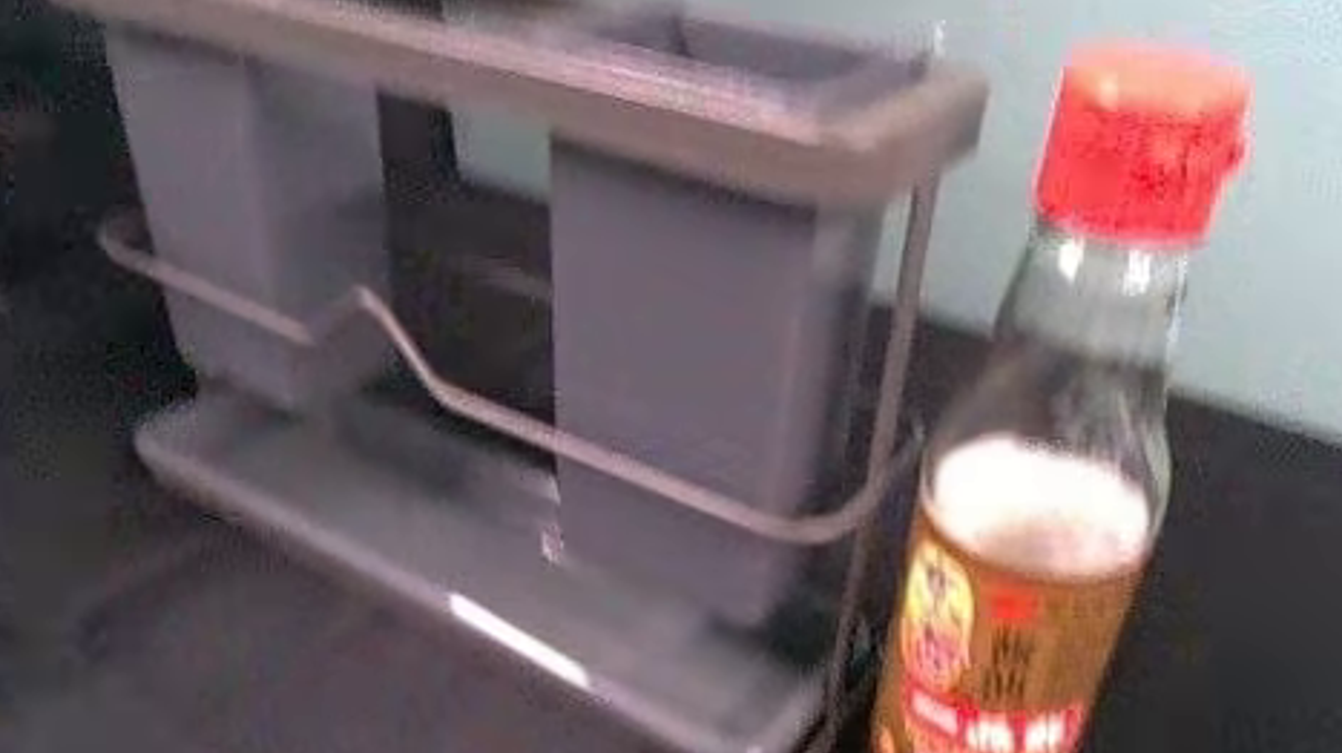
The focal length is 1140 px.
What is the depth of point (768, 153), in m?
0.189
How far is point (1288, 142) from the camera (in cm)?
64.4
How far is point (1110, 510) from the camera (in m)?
0.210
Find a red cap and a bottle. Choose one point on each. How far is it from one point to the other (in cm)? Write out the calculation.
Red cap: at (1148, 142), depth ≈ 17.5 cm
Bottle: at (1044, 481), depth ≈ 21.0 cm
Gap across the image ≈ 5.3 cm
Depth gap = 21.0 - 17.5 = 3.5 cm
Distance = sqrt(gap across the image^2 + depth gap^2) = sqrt(5.3^2 + 3.5^2) = 6.4 cm
